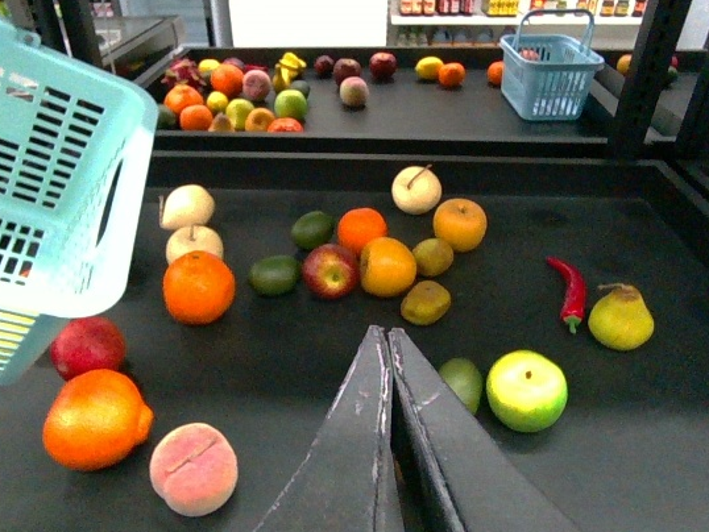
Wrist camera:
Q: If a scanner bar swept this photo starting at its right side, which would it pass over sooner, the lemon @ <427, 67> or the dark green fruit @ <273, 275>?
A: the lemon
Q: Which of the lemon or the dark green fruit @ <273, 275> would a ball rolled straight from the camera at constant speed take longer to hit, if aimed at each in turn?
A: the lemon
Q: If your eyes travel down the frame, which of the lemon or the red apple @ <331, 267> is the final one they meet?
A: the red apple
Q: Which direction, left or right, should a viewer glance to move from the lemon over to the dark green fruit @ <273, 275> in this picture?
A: left
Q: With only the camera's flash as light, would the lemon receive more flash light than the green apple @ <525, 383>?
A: no
